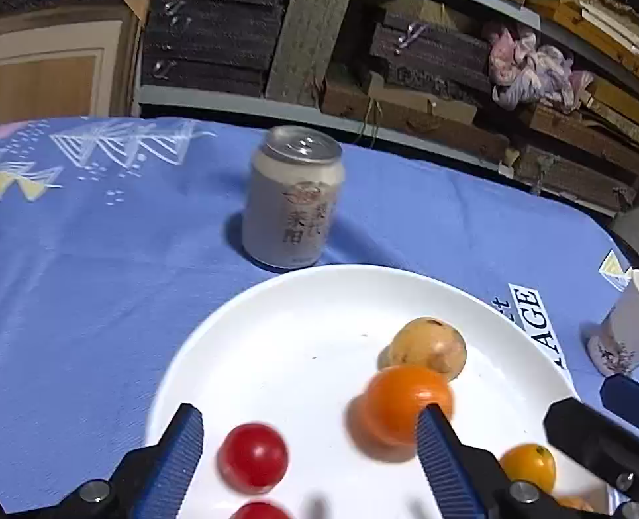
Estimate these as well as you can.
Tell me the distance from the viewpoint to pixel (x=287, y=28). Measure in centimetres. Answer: 104.3 centimetres.
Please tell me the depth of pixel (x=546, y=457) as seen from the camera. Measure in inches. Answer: 6.6 inches.
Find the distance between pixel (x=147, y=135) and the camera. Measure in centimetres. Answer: 38.6 centimetres.
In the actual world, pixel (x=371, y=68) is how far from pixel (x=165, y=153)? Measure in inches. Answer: 37.1 inches.
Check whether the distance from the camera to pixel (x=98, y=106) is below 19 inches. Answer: No.
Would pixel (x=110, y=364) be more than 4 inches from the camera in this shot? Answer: Yes.
